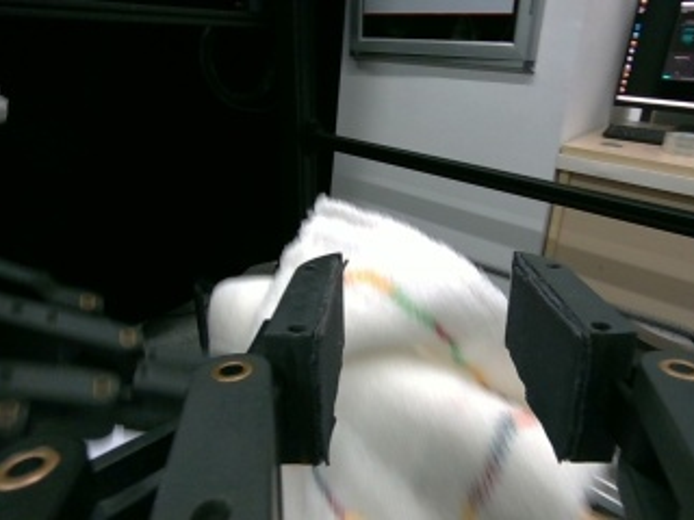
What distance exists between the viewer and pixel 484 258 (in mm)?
1483

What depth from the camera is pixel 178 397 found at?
0.15 meters

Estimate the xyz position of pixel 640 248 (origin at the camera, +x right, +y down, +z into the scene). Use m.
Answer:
(0.778, -0.032, 1.180)

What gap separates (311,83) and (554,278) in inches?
56.21

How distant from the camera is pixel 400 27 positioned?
1397 mm

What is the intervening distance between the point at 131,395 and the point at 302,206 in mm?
1439

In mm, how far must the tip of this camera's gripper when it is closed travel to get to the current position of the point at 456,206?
1434

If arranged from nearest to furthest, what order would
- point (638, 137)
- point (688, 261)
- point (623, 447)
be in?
point (623, 447), point (688, 261), point (638, 137)

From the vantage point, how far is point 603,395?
0.232 feet

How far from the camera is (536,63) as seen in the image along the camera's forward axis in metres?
1.18

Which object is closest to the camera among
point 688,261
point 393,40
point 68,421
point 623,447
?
point 623,447

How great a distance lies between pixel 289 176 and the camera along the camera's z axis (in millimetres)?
1533

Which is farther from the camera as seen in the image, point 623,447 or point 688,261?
point 688,261

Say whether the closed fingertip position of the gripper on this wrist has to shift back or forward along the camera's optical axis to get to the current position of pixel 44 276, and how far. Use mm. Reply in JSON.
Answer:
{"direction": "forward", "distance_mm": 60}

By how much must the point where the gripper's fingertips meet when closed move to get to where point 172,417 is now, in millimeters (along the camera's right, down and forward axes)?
(-72, 43, 40)

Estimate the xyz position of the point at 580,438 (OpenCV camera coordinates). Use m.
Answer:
(0.038, 0.029, 0.073)

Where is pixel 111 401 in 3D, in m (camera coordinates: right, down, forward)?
(-0.068, 0.041, 0.142)

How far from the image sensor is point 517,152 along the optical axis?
1.28m

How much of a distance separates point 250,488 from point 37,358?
14.5 cm

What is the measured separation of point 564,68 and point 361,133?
69.9cm

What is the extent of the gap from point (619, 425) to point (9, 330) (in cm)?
17.3

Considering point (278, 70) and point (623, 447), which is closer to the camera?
point (623, 447)

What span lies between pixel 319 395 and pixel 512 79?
133.5 cm

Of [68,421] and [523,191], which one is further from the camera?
[523,191]

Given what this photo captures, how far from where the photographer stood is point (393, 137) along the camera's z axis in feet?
5.07

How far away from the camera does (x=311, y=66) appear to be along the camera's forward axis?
1.39 metres

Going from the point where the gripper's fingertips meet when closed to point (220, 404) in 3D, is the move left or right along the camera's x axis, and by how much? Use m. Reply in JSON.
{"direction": "left", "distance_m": 0.035}
